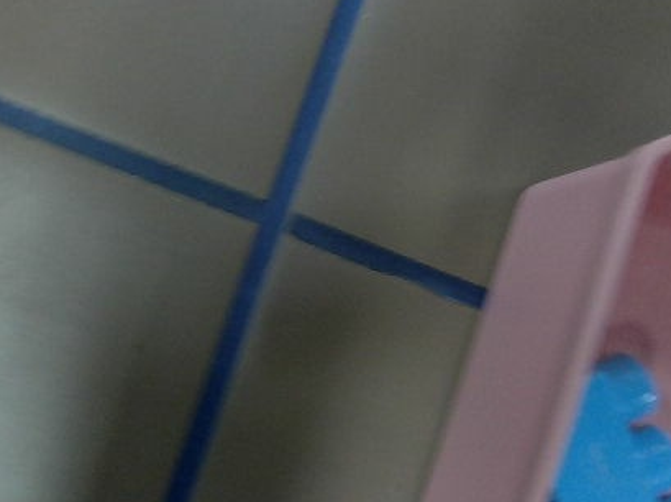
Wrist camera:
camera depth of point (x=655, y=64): 13.1 in
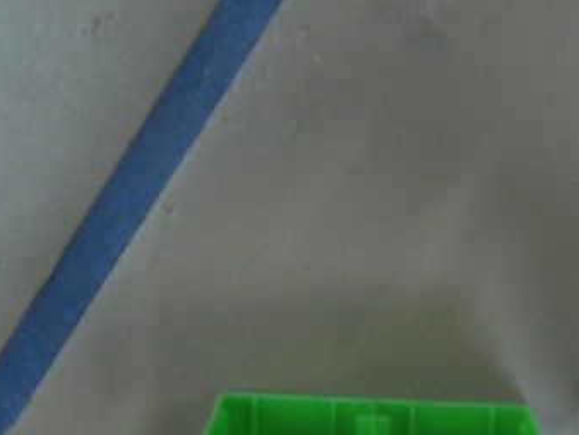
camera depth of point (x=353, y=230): 6.1 in
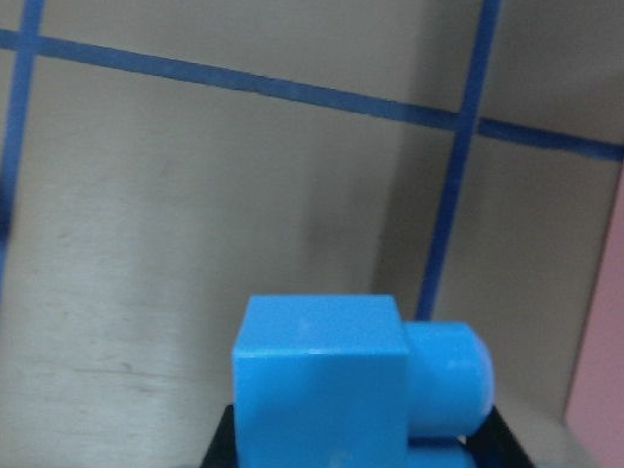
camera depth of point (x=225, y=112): 11.8 in
